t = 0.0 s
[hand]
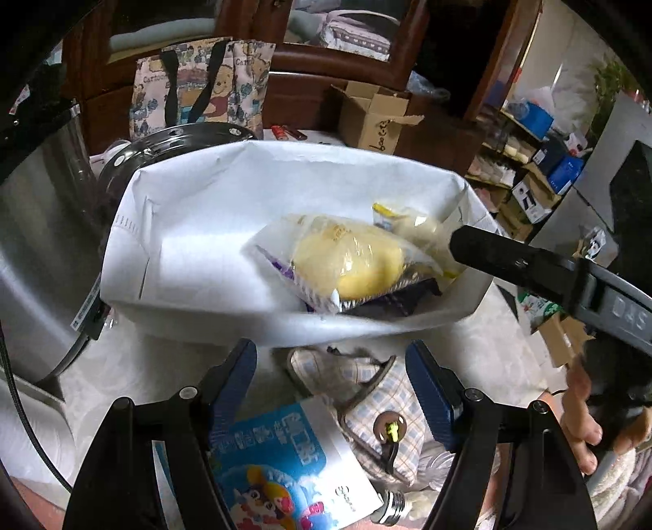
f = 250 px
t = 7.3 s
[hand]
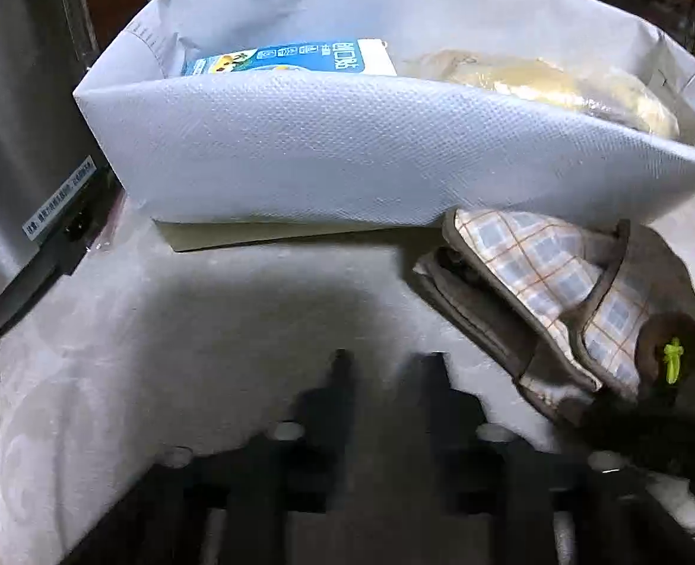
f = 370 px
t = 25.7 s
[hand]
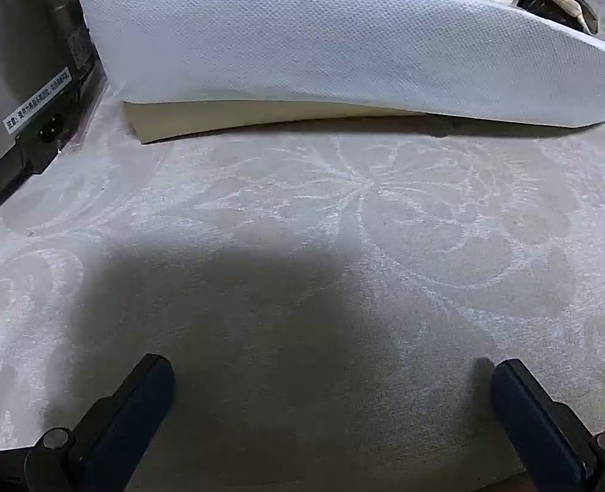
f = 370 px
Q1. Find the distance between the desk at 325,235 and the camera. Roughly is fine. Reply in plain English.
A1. From the lens, the desk at 325,235 is about 142 millimetres away.

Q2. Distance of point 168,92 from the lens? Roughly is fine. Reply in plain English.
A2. The camera sees point 168,92 at a depth of 146 millimetres.

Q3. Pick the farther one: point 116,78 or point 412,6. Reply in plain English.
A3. Of point 116,78 and point 412,6, the one sitting further away is point 116,78.

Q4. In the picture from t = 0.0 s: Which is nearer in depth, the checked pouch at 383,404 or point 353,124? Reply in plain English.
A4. From the camera's viewpoint, the closer of the checked pouch at 383,404 and point 353,124 is the checked pouch at 383,404.

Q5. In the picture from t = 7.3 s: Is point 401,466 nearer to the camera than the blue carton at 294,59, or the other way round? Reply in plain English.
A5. Of the blue carton at 294,59 and point 401,466, nearest the camera position is point 401,466.

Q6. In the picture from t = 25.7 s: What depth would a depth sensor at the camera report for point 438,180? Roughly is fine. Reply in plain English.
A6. The distance from the camera to point 438,180 is 159 millimetres.

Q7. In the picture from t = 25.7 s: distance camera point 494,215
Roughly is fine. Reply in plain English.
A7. In camera coordinates, point 494,215 has a depth of 145 millimetres.

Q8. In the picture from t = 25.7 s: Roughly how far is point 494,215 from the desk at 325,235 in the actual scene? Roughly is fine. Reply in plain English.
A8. As the crow flies, point 494,215 to the desk at 325,235 is 74 millimetres.

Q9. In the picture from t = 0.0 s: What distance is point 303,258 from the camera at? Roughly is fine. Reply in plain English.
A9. Point 303,258 appears at a camera distance of 176 millimetres.

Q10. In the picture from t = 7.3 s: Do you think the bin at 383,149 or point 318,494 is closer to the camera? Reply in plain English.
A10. The bin at 383,149 and point 318,494 differ in depth, and the closer of them is point 318,494.

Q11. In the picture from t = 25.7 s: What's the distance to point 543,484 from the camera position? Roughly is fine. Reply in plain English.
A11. Point 543,484 sits 59 millimetres from the camera.

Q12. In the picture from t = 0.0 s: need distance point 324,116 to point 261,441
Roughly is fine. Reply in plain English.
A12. The straight-line distance between point 324,116 and point 261,441 is 614 millimetres.

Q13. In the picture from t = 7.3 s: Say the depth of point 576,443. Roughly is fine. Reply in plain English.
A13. From the lens, point 576,443 is about 101 millimetres away.

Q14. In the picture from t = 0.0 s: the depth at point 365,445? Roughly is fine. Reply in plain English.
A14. The estimated depth of point 365,445 from the camera is 132 millimetres.

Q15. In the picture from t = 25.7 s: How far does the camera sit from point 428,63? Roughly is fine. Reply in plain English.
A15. The z-distance from the camera to point 428,63 is 127 millimetres.

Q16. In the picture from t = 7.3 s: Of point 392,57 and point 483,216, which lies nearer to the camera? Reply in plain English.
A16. Of point 483,216 and point 392,57, the one nearer the lens is point 483,216.

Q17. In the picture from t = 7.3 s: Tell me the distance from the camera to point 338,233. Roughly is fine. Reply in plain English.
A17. The estimated depth of point 338,233 from the camera is 168 millimetres.

